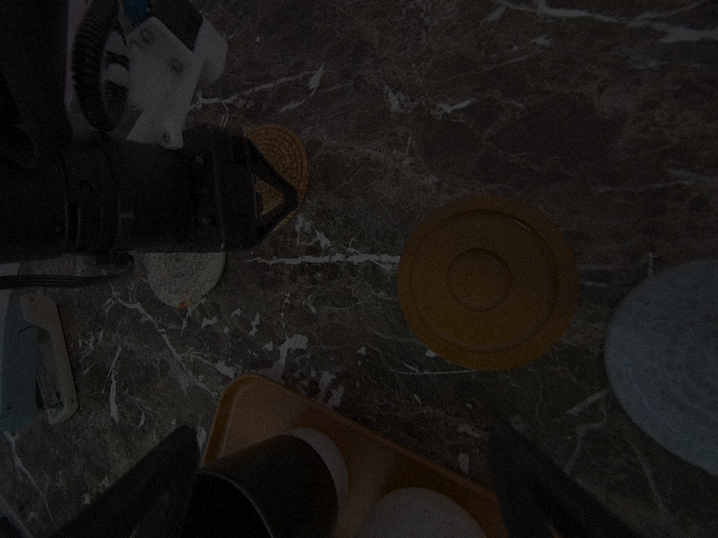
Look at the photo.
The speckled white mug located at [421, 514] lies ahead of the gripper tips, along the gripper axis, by 1 inch.
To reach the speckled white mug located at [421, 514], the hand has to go right.
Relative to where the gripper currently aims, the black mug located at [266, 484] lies 1 inch left and 3 inches down.
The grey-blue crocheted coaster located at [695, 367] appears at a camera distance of 6 inches.
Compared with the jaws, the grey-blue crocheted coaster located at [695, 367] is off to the right.
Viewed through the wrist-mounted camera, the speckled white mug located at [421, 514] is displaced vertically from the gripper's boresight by 4 inches down.
